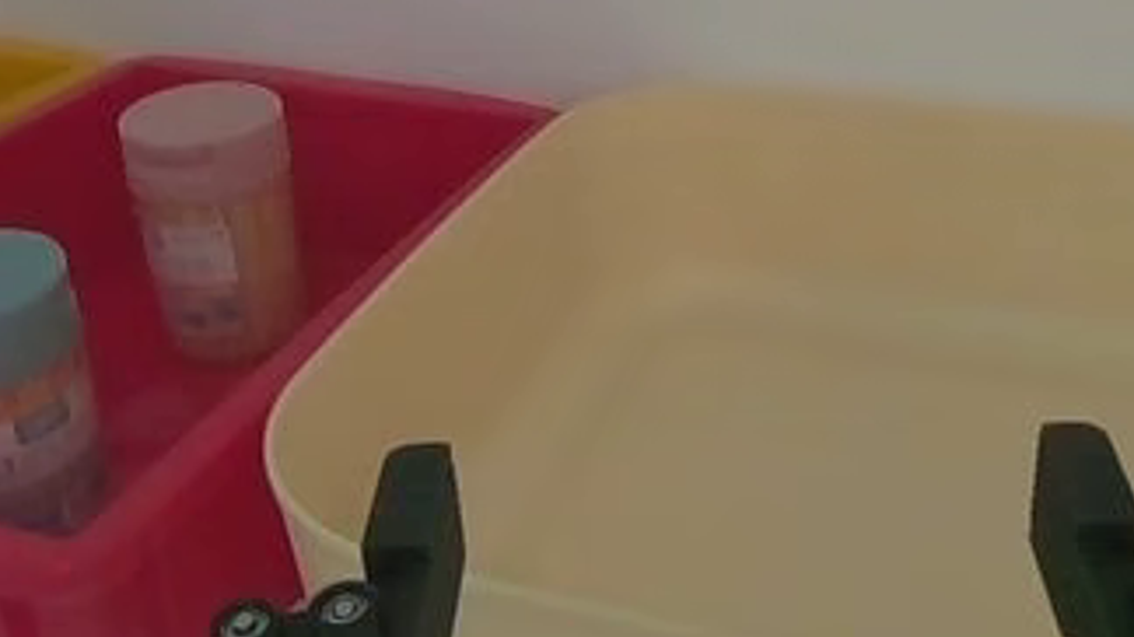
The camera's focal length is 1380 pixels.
I'm about to grab the pink jar seen at [208, 145]. How wide is it?

About 5 cm, judging by the image.

How long is the pink jar seen at [208, 145] in reality?

Maybe 9 cm.

Find the depth of the pink jar seen at [208, 145].

Its depth is about 41 cm.

